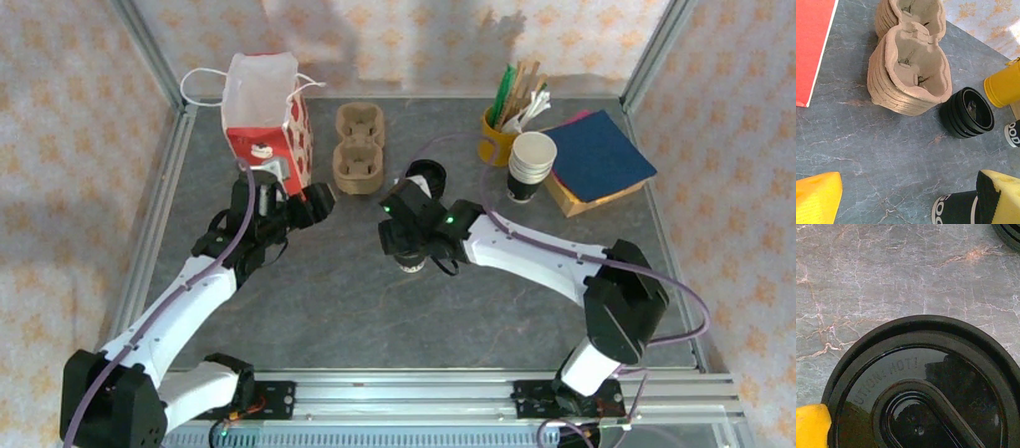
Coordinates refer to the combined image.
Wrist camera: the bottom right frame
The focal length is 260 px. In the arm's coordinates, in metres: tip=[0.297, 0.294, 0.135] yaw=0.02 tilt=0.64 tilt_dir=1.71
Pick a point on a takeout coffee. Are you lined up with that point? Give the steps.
Takeout coffee: at (927, 419)
Where the gripper would land if it went straight down: (930, 418)
Offset right in the picture ≈ -0.001 m
Offset up in the picture ≈ 0.000 m
Picture right, in the arm's axes = (cos(yaw), sin(yaw)) = (cos(0.02), sin(0.02)) = (1.000, 0.020)
Picture up, in the arm's axes = (-sin(yaw), cos(yaw)) = (-0.020, 1.000)
Move = offset right × picture right + offset up × picture up = -0.001 × (1.000, 0.020) + 0.000 × (-0.020, 1.000) = (-0.001, 0.000) m
New position = tip + move = (0.297, 0.294) + (-0.001, 0.000) = (0.296, 0.294) m
Length of the move = √((-0.001)² + 0.000²) = 0.001 m
Lined up (within 0.02 m)? 0.001 < 0.02, so yes
